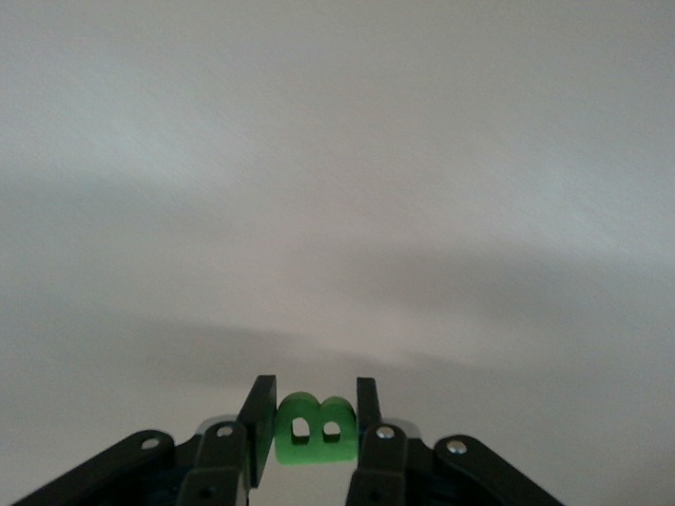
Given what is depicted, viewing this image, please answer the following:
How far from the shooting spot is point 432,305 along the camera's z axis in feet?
0.726

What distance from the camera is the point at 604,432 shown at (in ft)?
0.755

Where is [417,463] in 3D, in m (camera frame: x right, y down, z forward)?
(0.021, 0.057, 0.112)

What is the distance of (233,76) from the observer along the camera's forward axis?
0.679 ft

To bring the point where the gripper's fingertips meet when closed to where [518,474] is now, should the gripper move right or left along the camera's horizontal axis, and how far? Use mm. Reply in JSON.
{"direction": "right", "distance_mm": 54}

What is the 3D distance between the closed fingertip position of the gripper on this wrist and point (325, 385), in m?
0.064

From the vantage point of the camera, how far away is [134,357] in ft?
0.744

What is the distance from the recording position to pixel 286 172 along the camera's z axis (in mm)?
213

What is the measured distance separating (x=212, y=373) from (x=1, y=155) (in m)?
0.160

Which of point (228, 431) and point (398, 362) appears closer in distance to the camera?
point (228, 431)

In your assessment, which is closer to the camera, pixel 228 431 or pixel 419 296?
pixel 228 431

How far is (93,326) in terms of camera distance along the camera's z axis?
225 millimetres

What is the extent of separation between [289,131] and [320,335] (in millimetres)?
110

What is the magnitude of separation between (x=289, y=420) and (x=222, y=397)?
0.314 ft

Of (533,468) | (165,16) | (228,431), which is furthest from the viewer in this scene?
(533,468)

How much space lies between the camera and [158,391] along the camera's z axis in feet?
0.752

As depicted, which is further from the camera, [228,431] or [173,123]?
[173,123]

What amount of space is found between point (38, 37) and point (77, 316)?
0.145 m

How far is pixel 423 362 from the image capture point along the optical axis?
0.740ft

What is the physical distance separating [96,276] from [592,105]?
10.89 inches

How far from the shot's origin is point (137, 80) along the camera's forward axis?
208 mm

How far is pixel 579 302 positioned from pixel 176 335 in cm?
22.1

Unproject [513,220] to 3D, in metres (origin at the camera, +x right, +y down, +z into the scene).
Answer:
(0.091, -0.019, 0.215)

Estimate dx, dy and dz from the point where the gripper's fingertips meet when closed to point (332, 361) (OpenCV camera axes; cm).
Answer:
(0.6, -0.5, 6.2)

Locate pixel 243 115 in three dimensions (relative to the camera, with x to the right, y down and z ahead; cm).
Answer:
(-5.0, -7.3, 20.9)

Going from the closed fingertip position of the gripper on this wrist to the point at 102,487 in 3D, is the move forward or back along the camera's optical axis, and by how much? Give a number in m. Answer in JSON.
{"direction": "back", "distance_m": 0.070}

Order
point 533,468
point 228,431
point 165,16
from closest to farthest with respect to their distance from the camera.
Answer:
point 228,431, point 165,16, point 533,468
